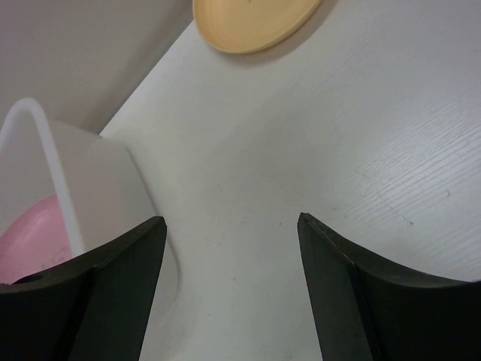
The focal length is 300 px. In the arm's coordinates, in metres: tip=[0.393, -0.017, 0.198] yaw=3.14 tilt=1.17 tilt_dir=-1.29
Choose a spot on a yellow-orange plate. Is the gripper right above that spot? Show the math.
Yellow-orange plate: at (255, 19)
Going straight down, the gripper lands at: (336, 231)
Offset right in the picture ≈ -0.072 m
Offset up in the picture ≈ 0.262 m
Picture right, in the arm's axes = (cos(yaw), sin(yaw)) = (cos(3.14), sin(3.14)) = (-1.000, 0.002)
Picture up, in the arm's axes = (-sin(yaw), cos(yaw)) = (-0.002, -1.000)
Move = offset right × picture right + offset up × picture up = -0.072 × (-1.000, 0.002) + 0.262 × (-0.002, -1.000) = (0.071, -0.262) m
Goal = tip + move = (0.393, -0.017) + (0.071, -0.262) = (0.464, -0.279) m
Length of the move = √(0.071² + (-0.262)²) = 0.271 m
Lined up (within 0.02 m)? 0.271 ≥ 0.02, so no
